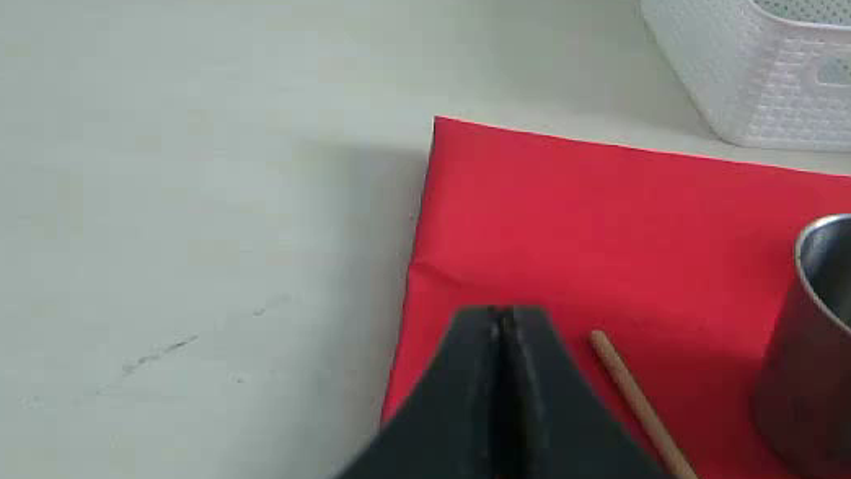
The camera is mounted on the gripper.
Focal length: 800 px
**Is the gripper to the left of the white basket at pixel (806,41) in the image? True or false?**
true

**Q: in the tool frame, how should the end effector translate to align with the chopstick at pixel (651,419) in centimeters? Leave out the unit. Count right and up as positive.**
(5.8, -13.5)

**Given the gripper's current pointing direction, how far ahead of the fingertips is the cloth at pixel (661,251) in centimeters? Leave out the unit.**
24.6

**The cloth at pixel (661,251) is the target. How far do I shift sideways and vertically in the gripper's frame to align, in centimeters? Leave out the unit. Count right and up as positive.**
(7.7, -11.0)

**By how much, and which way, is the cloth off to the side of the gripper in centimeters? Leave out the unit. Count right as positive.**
7.7

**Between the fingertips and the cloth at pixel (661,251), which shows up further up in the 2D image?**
the cloth at pixel (661,251)

